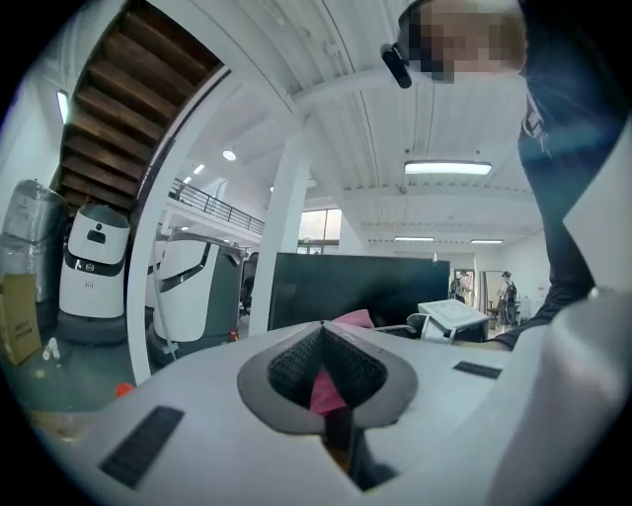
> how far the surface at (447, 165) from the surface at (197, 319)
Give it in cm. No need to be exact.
297
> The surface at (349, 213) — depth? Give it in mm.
3449
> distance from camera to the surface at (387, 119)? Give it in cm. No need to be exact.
130
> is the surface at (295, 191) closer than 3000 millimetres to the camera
yep
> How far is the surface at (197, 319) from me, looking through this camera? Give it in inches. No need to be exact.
35
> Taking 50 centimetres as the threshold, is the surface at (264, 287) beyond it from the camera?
yep
